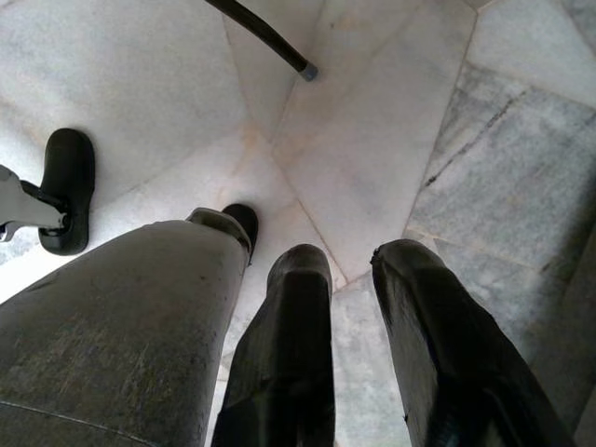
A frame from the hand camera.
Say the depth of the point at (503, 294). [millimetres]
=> Roughly 677 millimetres from the viewpoint.
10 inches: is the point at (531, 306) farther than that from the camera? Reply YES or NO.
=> YES
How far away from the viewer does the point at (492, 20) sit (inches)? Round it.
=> 24 inches.
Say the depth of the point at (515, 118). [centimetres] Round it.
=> Around 64 centimetres.
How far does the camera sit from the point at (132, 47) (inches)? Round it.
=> Around 23 inches.
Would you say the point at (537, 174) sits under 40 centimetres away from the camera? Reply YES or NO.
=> NO
